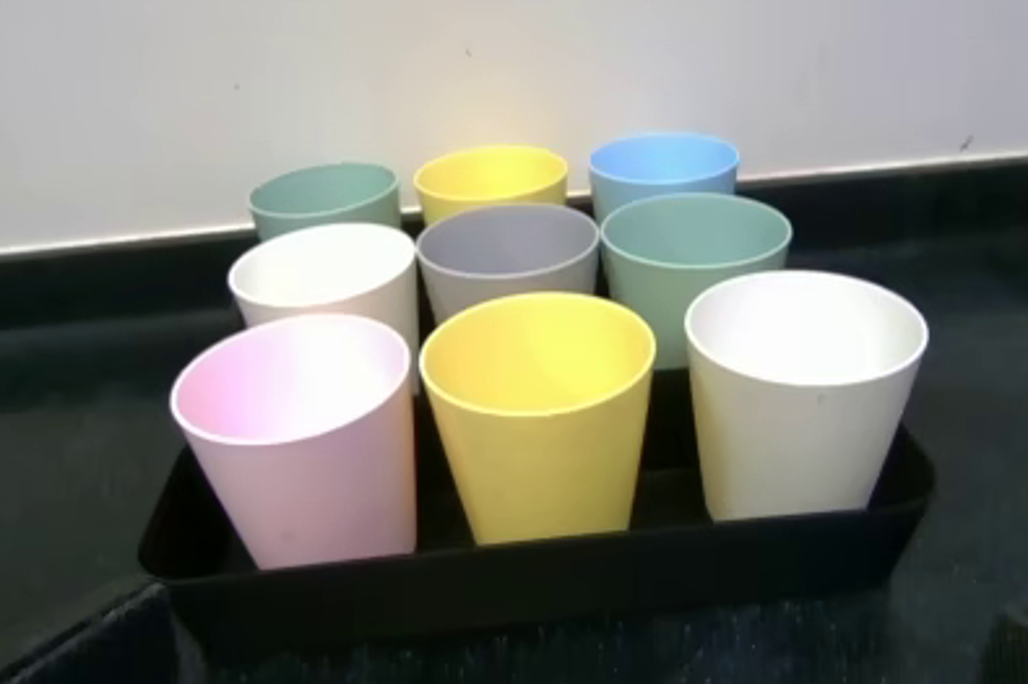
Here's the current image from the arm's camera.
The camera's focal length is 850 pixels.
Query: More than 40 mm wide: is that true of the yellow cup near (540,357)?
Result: Yes
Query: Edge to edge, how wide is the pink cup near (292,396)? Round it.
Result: ~6 cm
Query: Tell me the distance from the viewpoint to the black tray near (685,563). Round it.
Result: ~27 cm
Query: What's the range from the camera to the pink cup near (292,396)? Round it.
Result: ~29 cm
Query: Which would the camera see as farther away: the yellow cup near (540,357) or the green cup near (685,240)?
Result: The green cup
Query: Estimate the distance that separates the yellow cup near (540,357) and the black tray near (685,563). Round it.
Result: ~9 cm
